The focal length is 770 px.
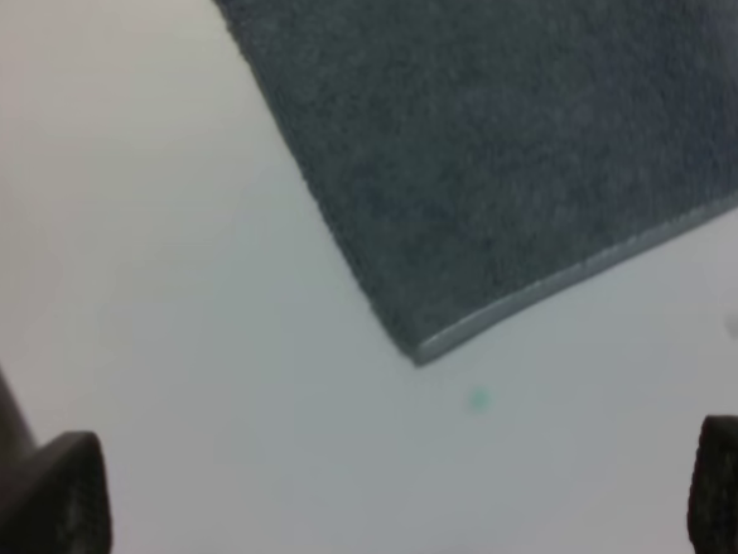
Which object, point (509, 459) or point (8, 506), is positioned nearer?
point (8, 506)

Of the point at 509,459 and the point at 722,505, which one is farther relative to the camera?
the point at 509,459

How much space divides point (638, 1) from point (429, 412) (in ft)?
0.562

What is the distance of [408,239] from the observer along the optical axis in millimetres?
284

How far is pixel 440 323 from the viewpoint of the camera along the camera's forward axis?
29.3cm

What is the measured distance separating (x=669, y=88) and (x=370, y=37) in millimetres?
114

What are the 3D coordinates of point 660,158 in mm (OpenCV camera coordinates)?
(110, -45, 292)

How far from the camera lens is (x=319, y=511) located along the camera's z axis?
0.297 metres

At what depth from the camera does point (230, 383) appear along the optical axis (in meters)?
0.286

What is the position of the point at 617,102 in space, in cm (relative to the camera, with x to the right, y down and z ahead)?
(9.2, -6.5, 28.7)

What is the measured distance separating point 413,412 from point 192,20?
6.45 inches

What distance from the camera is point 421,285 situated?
0.288m

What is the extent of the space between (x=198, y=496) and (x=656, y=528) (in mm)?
186

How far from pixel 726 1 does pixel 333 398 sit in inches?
8.21

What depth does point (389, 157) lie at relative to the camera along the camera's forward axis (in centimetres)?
27.8

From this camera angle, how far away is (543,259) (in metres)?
0.290

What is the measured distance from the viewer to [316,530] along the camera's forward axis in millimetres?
297

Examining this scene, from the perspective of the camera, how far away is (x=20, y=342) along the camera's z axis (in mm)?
273

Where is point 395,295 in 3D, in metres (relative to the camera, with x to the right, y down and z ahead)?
(0.010, 0.007, 0.290)

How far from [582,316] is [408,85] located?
113 mm

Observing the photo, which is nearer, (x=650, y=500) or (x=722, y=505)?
(x=722, y=505)
